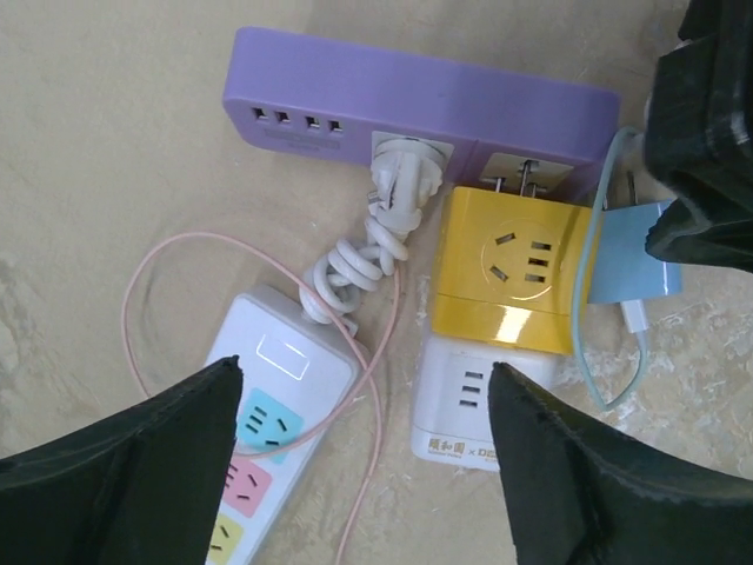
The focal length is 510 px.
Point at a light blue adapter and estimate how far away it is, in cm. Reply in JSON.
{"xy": [626, 252], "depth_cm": 22.3}
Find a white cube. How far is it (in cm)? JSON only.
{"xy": [475, 406], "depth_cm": 21.6}
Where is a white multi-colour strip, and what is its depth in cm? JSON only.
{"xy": [268, 424], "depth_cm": 27.9}
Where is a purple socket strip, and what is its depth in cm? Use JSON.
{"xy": [415, 101], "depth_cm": 19.3}
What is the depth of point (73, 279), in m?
0.33
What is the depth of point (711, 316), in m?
0.24
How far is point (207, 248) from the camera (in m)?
0.30
